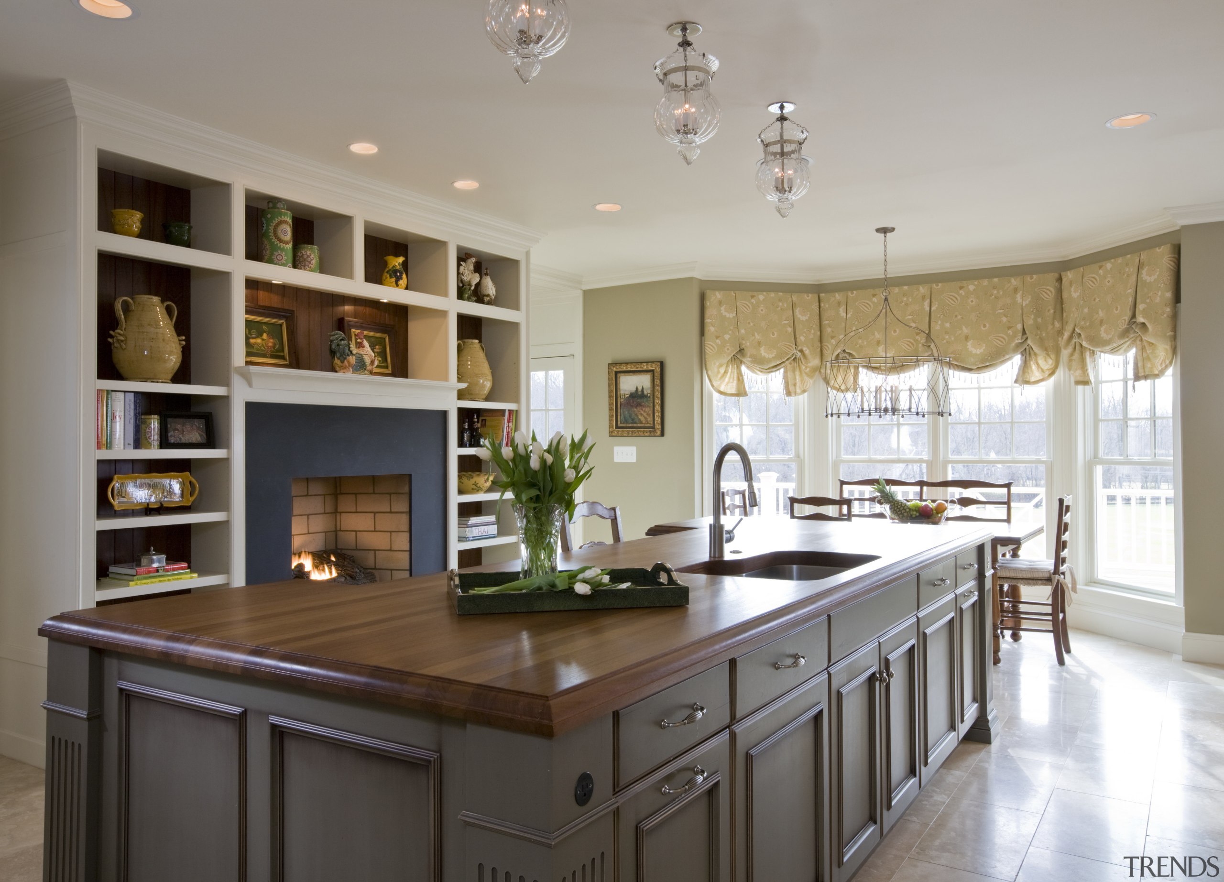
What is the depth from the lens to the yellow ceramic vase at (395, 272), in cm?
480.9
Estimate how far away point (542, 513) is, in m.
1.93
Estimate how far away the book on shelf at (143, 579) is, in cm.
359.6
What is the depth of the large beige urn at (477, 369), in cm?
527.0
